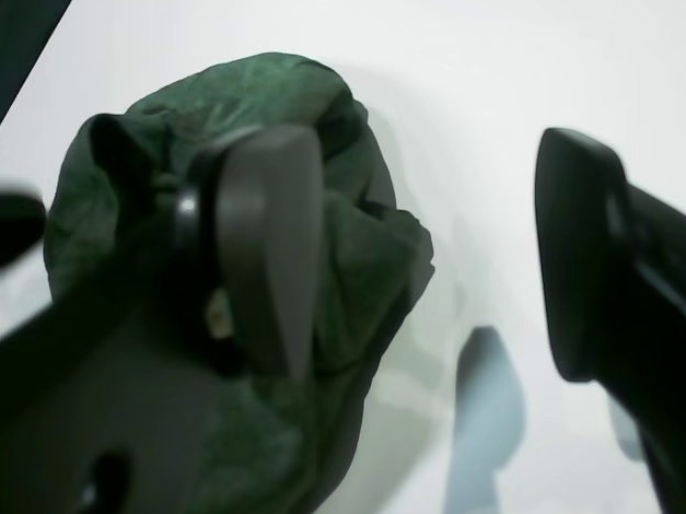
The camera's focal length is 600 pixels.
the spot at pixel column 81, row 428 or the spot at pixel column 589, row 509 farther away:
the spot at pixel column 589, row 509
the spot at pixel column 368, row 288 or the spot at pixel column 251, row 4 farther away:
the spot at pixel column 251, row 4
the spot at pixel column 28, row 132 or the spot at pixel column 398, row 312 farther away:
the spot at pixel column 28, row 132
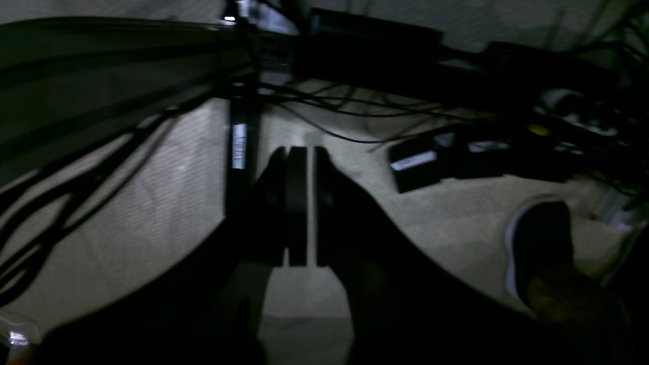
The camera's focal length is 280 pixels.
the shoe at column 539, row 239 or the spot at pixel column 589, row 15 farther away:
the shoe at column 539, row 239
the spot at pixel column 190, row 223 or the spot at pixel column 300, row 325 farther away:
the spot at pixel column 300, row 325
